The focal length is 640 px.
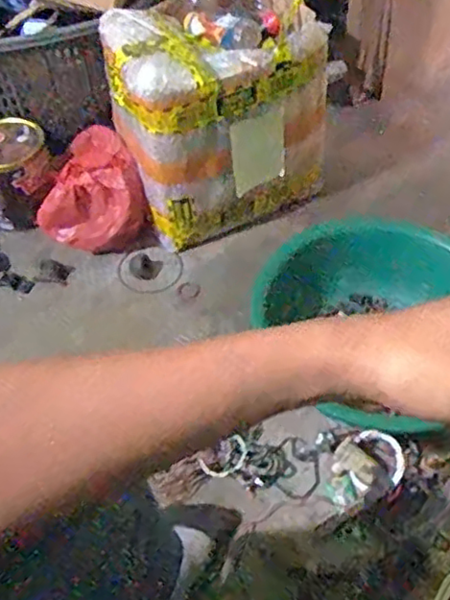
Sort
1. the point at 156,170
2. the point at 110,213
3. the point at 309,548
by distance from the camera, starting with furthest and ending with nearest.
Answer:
1. the point at 110,213
2. the point at 156,170
3. the point at 309,548

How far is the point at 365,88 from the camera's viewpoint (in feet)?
4.529

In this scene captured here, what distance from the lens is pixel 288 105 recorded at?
1.026m

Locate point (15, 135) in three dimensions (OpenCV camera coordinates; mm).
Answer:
(-382, -301, 1147)

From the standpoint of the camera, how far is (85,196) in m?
1.104

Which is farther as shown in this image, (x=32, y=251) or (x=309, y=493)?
(x=32, y=251)

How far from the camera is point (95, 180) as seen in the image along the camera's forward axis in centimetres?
107.9

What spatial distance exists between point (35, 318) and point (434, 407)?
95.3 cm

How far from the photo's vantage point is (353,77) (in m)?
1.371

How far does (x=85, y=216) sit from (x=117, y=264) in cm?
10.1

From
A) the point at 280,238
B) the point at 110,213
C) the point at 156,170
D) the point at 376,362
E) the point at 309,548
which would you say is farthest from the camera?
the point at 280,238

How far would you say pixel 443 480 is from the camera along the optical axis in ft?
2.835

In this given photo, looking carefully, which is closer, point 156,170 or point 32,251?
point 156,170

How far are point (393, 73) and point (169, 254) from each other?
67.3 centimetres

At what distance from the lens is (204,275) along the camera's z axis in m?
1.191

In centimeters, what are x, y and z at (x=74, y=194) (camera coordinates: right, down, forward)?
(-26.4, -18.6, 110.5)

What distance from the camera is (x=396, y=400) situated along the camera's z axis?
309 millimetres

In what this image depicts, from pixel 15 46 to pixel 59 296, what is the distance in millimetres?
442

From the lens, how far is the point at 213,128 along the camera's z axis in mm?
960

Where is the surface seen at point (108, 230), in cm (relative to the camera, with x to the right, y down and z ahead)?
(-20.6, -12.4, 112.5)

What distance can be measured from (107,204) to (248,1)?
441mm

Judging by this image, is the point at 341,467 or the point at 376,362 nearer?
the point at 376,362

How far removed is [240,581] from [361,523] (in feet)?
0.559
